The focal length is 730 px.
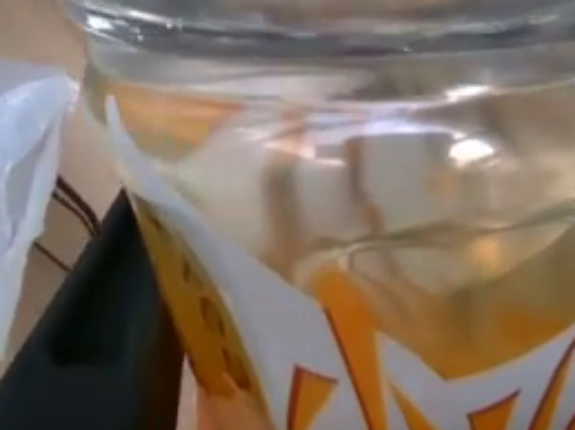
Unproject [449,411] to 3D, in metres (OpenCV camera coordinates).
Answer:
(0.018, 0.021, 0.080)

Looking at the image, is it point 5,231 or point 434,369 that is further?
point 5,231

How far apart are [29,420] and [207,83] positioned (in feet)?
0.12

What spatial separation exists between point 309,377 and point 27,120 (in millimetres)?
342

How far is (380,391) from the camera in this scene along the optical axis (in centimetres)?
7.9

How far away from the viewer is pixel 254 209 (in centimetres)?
7.3

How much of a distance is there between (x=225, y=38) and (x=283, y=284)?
26 mm

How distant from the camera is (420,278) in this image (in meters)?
0.07

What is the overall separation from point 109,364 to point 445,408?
0.04 m

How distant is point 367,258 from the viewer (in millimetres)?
73

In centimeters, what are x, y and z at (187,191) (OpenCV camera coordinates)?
(-1.0, -0.2, 7.5)

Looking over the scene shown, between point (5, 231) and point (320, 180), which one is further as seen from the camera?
point (5, 231)

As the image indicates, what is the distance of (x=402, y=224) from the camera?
0.234 feet

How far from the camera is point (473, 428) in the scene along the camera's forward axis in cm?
8.2

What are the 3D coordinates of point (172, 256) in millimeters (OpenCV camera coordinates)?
(-13, 5, 83)

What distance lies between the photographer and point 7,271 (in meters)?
0.33

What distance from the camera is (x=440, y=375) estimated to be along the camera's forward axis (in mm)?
78

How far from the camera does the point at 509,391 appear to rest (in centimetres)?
8.0

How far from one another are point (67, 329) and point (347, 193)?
0.04 meters

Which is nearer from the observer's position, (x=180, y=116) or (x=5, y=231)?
(x=180, y=116)

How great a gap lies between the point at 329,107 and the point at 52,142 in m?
0.34
